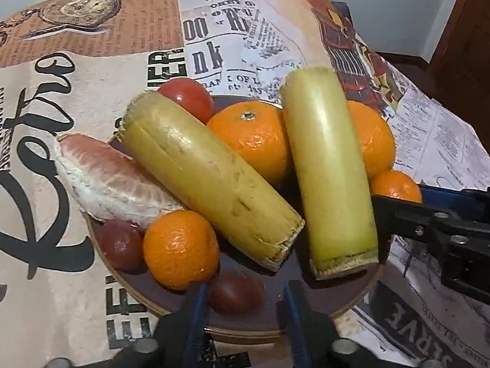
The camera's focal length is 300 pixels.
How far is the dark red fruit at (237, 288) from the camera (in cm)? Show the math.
Real size ≈ 1.9 cm
Edge pixels: (235, 315), (239, 272)
Apparent size = √((239 - 235)² + (315 - 272)²) = 43 px
Depth = focal length · real size / apparent size = 300 · 1.9 / 43 = 13.3 cm
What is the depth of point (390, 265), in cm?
17.6
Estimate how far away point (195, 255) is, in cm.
12.6
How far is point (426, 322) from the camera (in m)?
0.156
